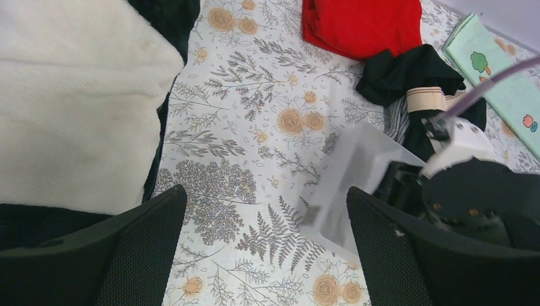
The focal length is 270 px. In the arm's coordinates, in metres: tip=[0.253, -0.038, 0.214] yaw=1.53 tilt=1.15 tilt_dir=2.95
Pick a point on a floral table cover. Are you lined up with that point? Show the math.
Floral table cover: pixel (267, 103)
Going straight down, the gripper lands at: (216, 210)
Error right in the picture ≈ 0.064 m
Error up in the picture ≈ 0.152 m
Picture right, in the arm's axes = (cos(yaw), sin(yaw)) = (cos(1.53), sin(1.53)) = (0.041, 0.999)
Picture up, in the arm's axes = (-sin(yaw), cos(yaw)) = (-0.999, 0.041)
Move = error right · picture right + error up · picture up = 0.064 · (0.041, 0.999) + 0.152 · (-0.999, 0.041) = (-0.149, 0.070) m
New position = tip + move = (0.253, -0.038) + (-0.149, 0.070) = (0.104, 0.032) m
Length of the move = √((-0.149)² + 0.070²) = 0.165 m
Lined up (within 0.02 m)? 0.165 ≥ 0.02, so no
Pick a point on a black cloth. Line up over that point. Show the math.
Black cloth: pixel (417, 69)
Going straight down, the gripper lands at: (216, 210)
Error right in the picture ≈ 0.288 m
Error up in the picture ≈ 0.217 m
Picture right, in the arm's axes = (cos(yaw), sin(yaw)) = (cos(1.53), sin(1.53)) = (0.041, 0.999)
Picture up, in the arm's axes = (-sin(yaw), cos(yaw)) = (-0.999, 0.041)
Move = error right · picture right + error up · picture up = 0.288 · (0.041, 0.999) + 0.217 · (-0.999, 0.041) = (-0.205, 0.297) m
New position = tip + move = (0.253, -0.038) + (-0.205, 0.297) = (0.048, 0.259) m
Length of the move = √((-0.205)² + 0.297²) = 0.361 m
Lined up before moving (within 0.02 m)? 0.361 ≥ 0.02, so no
